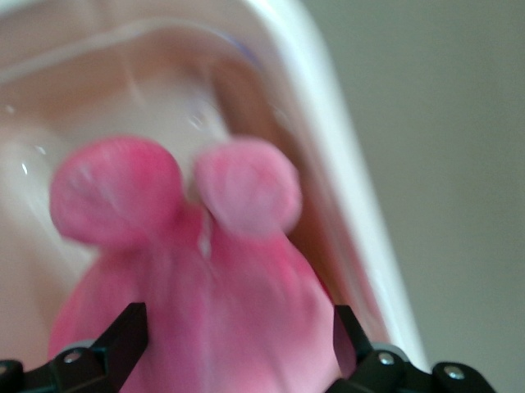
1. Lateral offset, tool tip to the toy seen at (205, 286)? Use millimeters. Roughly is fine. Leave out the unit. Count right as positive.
-19
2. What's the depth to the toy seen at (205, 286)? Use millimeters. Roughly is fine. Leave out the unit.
160
